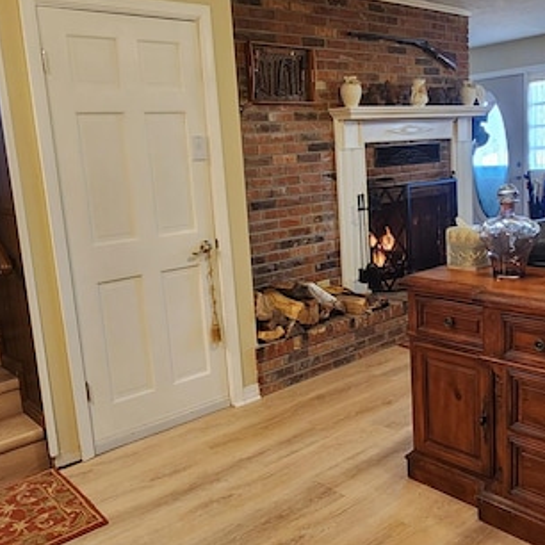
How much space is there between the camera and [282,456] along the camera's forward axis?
114 inches

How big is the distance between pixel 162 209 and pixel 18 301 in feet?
2.62

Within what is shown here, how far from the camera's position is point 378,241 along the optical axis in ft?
15.1

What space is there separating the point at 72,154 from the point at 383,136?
7.91 feet

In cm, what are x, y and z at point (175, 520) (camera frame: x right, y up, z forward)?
(-37, -97, 248)

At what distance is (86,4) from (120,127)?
55cm

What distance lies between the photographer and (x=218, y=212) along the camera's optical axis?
132 inches

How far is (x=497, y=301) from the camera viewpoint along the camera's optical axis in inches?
80.2

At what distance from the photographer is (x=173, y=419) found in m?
3.33

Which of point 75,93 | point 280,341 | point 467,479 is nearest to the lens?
point 467,479

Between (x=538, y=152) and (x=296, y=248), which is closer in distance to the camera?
(x=296, y=248)

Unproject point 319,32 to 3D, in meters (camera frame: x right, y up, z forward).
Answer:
(0.33, 1.62, 4.15)

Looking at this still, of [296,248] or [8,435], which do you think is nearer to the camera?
[8,435]

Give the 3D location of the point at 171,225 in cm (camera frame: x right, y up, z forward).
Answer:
(-51, 25, 324)

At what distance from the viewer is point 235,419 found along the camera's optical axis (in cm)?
337

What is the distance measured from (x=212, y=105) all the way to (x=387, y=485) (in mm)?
2054

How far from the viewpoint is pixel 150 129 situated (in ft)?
10.2

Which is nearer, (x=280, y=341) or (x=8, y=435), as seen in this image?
(x=8, y=435)

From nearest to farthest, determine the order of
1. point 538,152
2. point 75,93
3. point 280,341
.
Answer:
1. point 75,93
2. point 280,341
3. point 538,152

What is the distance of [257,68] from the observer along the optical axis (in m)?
3.84

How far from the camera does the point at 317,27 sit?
13.6ft

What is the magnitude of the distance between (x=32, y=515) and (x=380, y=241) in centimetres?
296

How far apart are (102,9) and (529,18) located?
4432 millimetres
